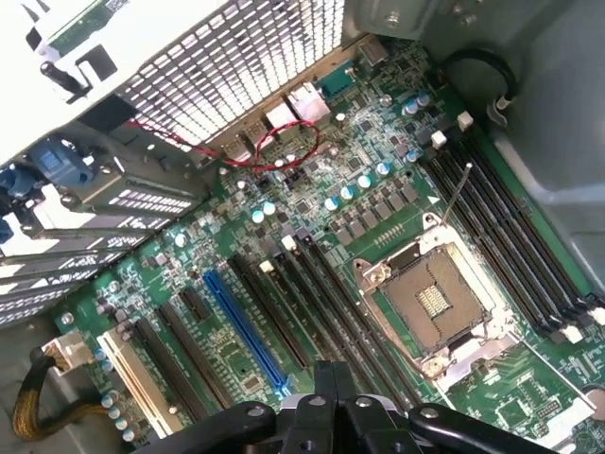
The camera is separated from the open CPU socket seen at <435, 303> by 25.0 cm.
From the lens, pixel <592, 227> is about 21.1 cm away.
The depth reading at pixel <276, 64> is 19.2 cm.
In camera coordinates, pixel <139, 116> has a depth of 15.8 cm.
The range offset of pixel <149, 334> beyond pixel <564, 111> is 7.4 cm.
